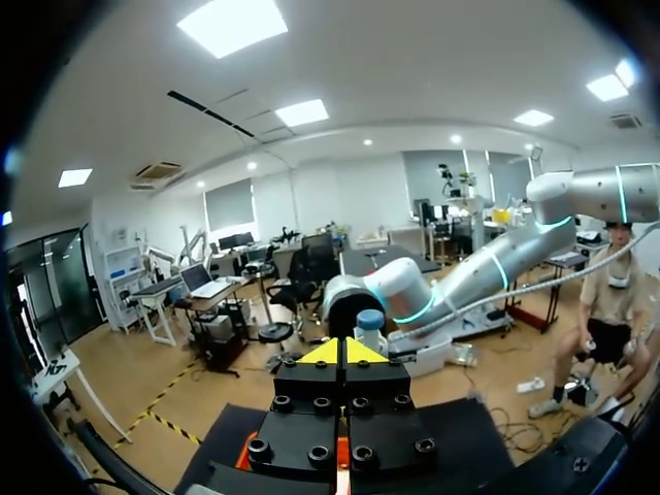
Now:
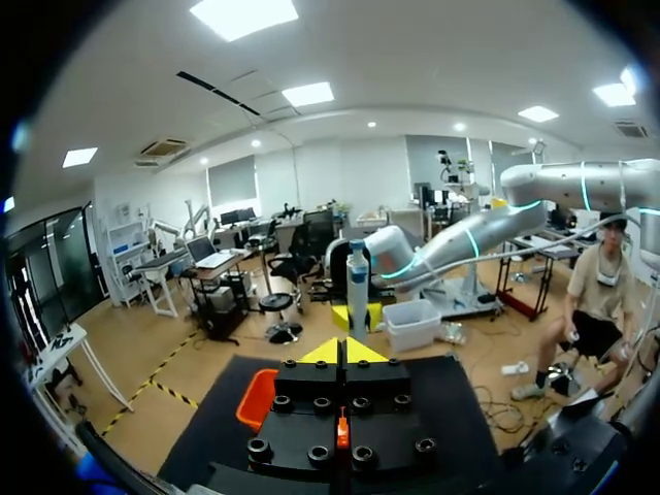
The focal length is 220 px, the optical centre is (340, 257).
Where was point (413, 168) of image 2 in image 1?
[411, 185]
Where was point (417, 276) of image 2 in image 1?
[437, 319]
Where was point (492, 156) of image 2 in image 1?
[489, 166]
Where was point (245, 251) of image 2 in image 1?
[243, 278]
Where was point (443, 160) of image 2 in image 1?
[445, 174]
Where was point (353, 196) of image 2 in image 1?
[351, 217]
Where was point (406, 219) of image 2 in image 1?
[408, 237]
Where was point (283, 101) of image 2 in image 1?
[277, 121]
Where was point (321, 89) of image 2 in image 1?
[314, 107]
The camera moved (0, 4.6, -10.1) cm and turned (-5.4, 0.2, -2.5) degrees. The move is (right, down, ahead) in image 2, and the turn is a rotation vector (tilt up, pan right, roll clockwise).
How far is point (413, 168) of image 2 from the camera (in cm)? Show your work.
Same point in image 1: (411, 185)
Lens distortion: too large to triangulate
Depth by eye: about 464.2 cm
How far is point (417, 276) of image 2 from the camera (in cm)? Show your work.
Same point in image 1: (437, 319)
Lens distortion: too large to triangulate
Depth by eye: about 49.1 cm
